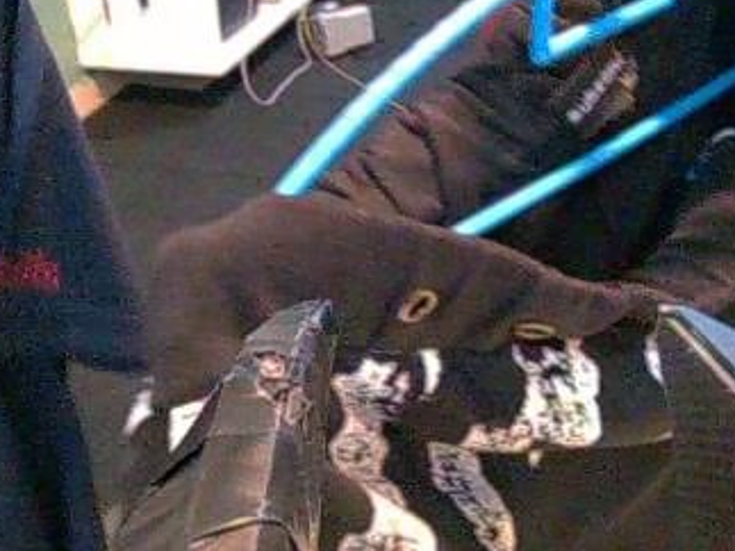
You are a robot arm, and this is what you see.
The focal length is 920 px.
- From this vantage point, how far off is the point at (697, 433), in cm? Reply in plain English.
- Around 9.6 centimeters.
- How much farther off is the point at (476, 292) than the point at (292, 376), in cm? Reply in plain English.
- 13.9 centimeters behind.
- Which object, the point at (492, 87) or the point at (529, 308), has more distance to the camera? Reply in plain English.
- The point at (492, 87) is farther.
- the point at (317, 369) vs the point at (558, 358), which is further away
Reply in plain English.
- the point at (558, 358)
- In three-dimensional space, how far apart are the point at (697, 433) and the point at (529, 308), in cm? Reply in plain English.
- Around 14.6 centimeters, point to point.
